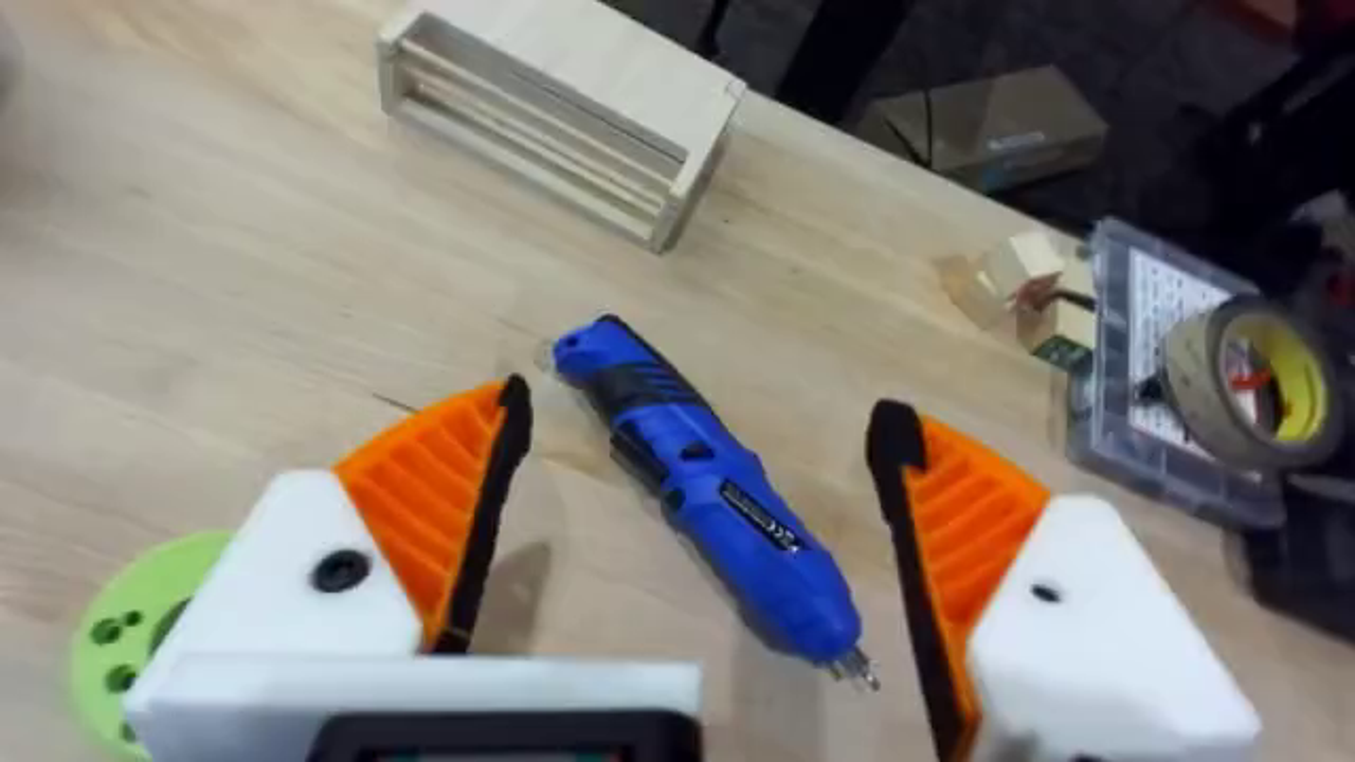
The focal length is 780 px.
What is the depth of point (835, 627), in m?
0.35
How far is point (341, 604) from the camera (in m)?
0.14
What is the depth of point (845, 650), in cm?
35.5
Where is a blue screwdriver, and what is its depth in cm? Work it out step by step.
Pixel: (710, 498)
Opposite edges: (584, 326), (858, 679)
Span in the image = √((858 − 584)² + (679 − 326)²) = 447 px
Actual span ≈ 22.2 cm
Depth = focal length × actual span ÷ span in the image = 780 × 22.2 ÷ 447 = 38.7 cm
